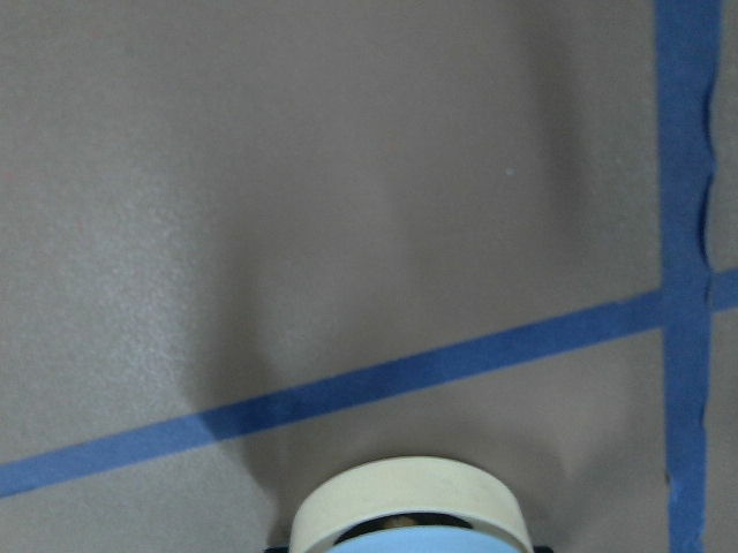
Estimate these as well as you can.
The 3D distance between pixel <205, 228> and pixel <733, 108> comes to 12.2 cm.
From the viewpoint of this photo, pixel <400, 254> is 13.1 cm away.
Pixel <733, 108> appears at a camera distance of 11.8 cm.
